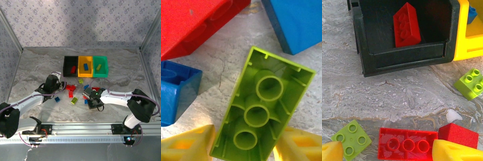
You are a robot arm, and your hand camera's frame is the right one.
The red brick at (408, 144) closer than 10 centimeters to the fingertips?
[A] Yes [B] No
A
